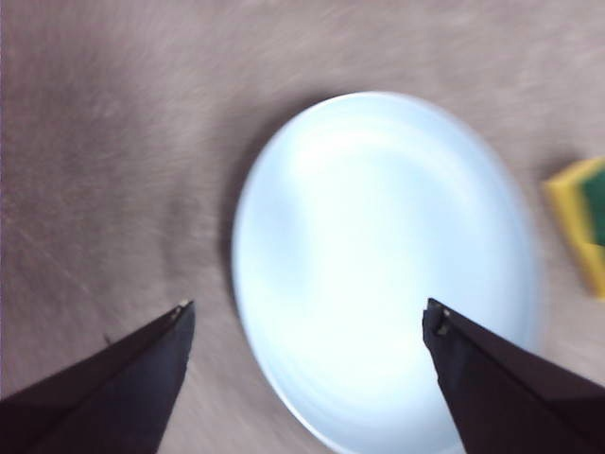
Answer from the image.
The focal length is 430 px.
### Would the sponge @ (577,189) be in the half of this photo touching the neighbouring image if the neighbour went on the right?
yes

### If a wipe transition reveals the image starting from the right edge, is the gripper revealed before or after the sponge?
after

